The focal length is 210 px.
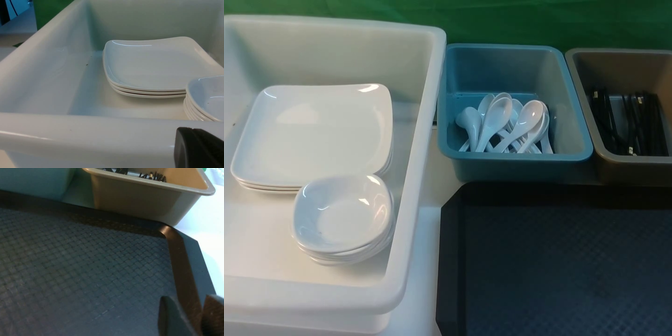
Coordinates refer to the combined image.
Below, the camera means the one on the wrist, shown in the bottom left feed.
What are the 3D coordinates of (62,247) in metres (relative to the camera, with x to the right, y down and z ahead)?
(-0.072, -0.007, 0.311)

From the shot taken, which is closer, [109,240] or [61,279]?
[61,279]

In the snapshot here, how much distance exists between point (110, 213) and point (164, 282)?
16.1 cm

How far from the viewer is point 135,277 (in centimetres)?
28.6

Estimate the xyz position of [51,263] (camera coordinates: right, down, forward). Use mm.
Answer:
(-81, 16, 284)

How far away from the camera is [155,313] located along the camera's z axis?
249 mm

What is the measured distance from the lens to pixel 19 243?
0.304 m

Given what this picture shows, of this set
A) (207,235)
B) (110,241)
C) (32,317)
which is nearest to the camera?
(32,317)

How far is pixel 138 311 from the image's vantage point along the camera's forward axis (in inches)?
9.73

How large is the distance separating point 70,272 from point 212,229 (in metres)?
0.307

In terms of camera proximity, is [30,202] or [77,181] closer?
[30,202]

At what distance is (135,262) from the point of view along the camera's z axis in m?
0.309

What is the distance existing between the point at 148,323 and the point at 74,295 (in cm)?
9.2

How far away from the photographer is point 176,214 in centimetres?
37.7

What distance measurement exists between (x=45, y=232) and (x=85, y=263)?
8.9 centimetres

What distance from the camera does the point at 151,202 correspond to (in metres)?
0.355

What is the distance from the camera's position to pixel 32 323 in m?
0.217
